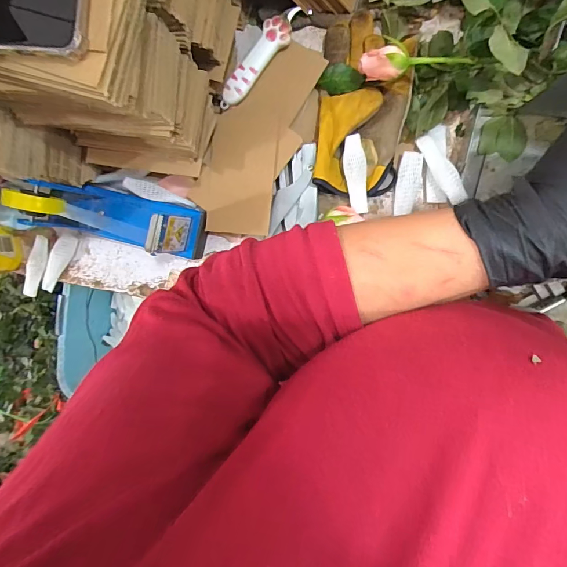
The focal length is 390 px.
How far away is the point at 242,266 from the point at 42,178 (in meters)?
0.327

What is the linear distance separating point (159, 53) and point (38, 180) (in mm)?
205

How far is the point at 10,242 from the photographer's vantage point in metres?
0.550

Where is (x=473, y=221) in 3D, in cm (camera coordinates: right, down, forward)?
(8.8, -2.9, 17.6)

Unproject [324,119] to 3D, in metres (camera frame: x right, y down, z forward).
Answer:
(0.049, -0.192, 0.441)

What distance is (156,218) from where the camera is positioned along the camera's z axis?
393mm

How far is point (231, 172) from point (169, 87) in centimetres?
13.7

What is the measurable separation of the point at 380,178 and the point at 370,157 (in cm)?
2.7

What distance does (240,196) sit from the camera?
0.463 meters

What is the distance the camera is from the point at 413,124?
44.2cm

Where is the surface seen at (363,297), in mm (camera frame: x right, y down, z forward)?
(43, 7, 206)

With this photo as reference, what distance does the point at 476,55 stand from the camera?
1.183ft

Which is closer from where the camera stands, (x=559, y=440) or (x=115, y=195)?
(x=559, y=440)

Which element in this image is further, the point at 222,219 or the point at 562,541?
the point at 222,219

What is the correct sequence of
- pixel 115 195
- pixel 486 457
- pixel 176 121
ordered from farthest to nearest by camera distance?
pixel 115 195 > pixel 176 121 > pixel 486 457

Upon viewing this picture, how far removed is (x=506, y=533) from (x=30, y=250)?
2.086 feet

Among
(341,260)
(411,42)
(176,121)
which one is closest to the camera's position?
(341,260)

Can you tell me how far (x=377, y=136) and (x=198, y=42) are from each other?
0.214m

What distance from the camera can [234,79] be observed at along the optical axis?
1.472 ft

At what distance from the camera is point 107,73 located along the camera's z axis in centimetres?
25.2

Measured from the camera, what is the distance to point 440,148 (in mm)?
436

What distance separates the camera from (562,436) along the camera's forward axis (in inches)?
5.52

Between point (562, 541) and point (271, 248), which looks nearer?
point (562, 541)
